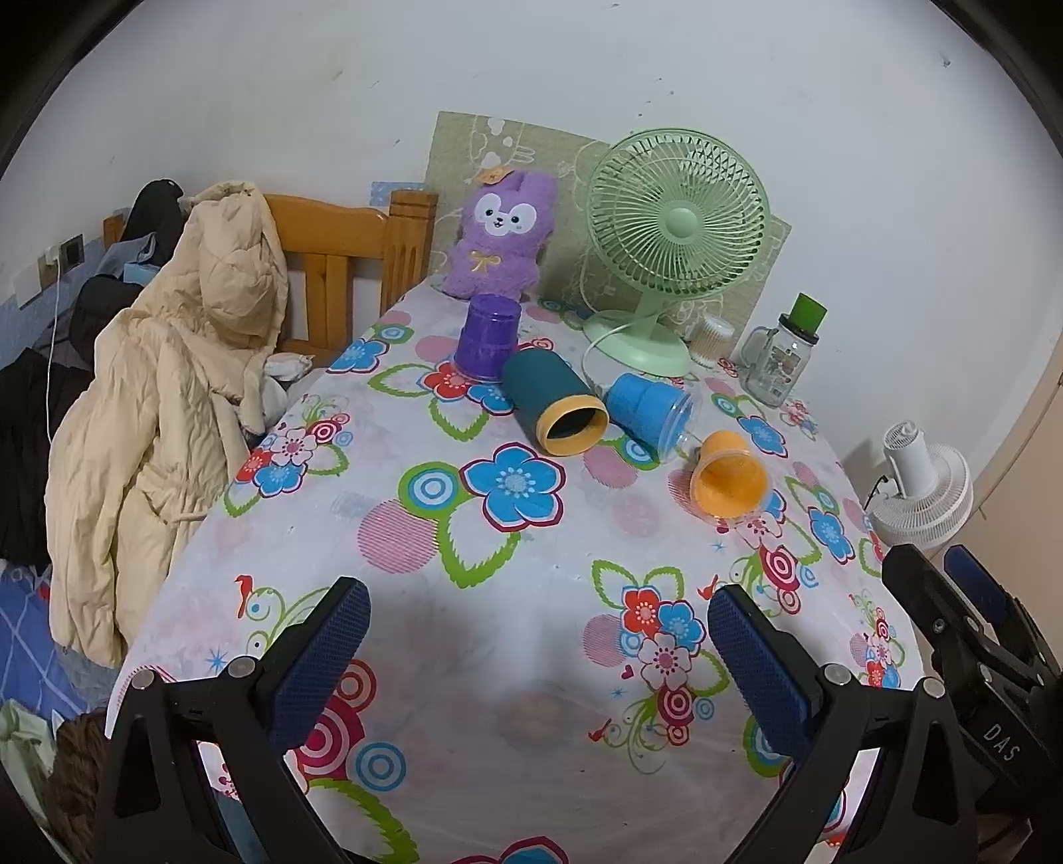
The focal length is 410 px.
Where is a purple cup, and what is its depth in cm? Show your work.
Pixel: (487, 337)
Edges: (476, 380), (502, 296)
Size in the image = √((502 - 476)² + (380 - 296)²) = 88 px
Physical size ≈ 9.2 cm
Distance = focal length · physical size / size in the image = 410 · 9.2 / 88 = 42.9 cm
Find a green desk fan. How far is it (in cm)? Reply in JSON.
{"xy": [672, 233], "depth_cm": 37.9}
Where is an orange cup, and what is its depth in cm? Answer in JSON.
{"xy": [728, 474], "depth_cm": 36.8}
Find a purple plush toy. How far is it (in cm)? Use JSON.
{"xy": [502, 233], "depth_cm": 50.6}
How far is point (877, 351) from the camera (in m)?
0.613
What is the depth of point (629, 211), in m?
0.382
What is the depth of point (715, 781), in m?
0.182
